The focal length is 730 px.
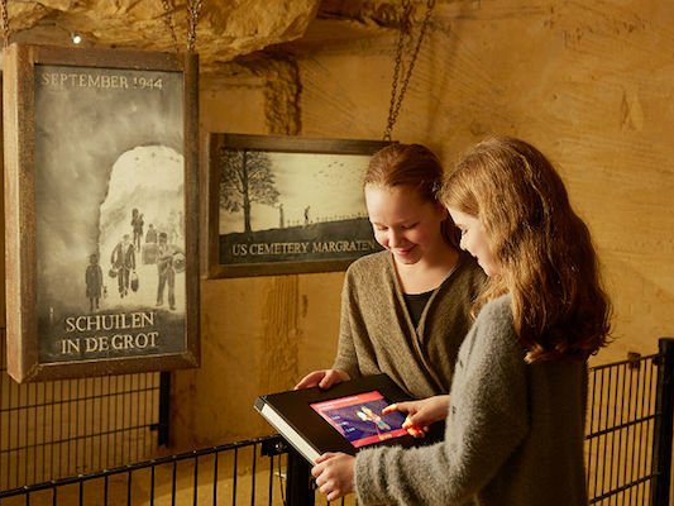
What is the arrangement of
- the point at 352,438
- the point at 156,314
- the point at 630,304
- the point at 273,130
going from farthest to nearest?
the point at 273,130
the point at 630,304
the point at 156,314
the point at 352,438

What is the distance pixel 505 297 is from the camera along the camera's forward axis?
1.19 m

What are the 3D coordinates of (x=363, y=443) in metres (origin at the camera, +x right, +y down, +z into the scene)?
(0.05, 0.37, 1.41)

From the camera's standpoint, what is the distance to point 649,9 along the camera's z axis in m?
2.73

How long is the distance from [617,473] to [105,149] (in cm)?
220

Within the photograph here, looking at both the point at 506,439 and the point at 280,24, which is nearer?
the point at 506,439

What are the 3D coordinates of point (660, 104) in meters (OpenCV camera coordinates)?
(1.18, -0.54, 2.69)

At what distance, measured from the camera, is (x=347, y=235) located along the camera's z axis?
10.7 feet

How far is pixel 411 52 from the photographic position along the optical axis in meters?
3.66

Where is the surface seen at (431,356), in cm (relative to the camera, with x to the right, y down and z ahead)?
(22, 24, 169)

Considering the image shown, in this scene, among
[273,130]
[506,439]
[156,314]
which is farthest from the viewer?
[273,130]

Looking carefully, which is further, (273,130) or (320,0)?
(273,130)

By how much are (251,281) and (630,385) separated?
2.48m

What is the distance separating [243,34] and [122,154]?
1402mm

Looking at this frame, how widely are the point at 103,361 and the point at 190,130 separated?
694mm

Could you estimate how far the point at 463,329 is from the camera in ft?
5.55

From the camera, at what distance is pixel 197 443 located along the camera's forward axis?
490 centimetres

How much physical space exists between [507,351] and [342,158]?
219 centimetres

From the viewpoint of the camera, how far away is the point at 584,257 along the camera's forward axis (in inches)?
48.7

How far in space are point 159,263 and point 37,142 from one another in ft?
1.53

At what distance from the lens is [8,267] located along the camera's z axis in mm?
1949

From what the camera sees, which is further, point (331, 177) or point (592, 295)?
point (331, 177)

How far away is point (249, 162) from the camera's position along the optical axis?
2.97 meters
